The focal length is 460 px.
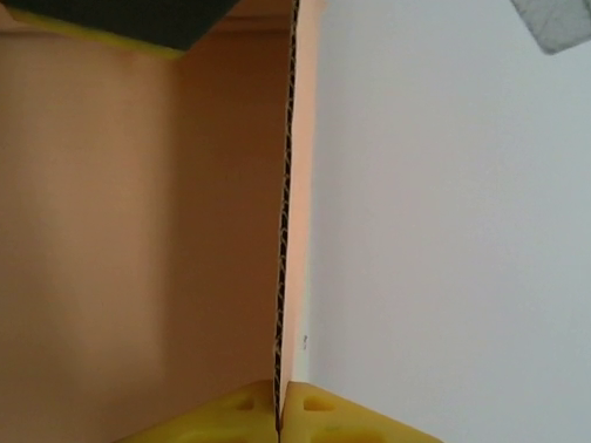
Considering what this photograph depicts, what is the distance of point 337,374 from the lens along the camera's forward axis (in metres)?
0.646

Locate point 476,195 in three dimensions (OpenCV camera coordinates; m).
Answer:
(0.206, -0.030, 0.531)

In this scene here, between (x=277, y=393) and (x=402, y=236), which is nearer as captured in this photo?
(x=277, y=393)

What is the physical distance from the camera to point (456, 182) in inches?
21.08

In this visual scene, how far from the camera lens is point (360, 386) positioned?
63.8 cm

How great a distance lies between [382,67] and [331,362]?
396mm

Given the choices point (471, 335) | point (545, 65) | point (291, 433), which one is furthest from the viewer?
point (471, 335)

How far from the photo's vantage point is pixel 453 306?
1.869 ft

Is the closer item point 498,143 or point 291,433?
point 291,433

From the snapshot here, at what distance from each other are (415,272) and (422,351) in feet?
0.350

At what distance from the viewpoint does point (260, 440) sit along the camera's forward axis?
0.067 m

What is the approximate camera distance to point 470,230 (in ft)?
1.779

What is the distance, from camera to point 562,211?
19.84 inches

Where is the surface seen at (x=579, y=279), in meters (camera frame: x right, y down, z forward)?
(0.312, 0.064, 0.513)

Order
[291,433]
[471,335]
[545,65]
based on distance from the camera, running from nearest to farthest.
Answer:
1. [291,433]
2. [545,65]
3. [471,335]

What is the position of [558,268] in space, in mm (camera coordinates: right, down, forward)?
(292, 53, 518)

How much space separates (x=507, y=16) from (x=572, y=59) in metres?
0.077

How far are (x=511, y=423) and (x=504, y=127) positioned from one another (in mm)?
364

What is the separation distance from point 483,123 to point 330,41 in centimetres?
20.0

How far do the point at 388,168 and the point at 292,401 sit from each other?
19.72 inches

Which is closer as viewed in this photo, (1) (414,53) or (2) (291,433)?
(2) (291,433)

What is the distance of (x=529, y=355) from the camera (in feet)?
1.807

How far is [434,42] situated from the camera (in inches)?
20.05
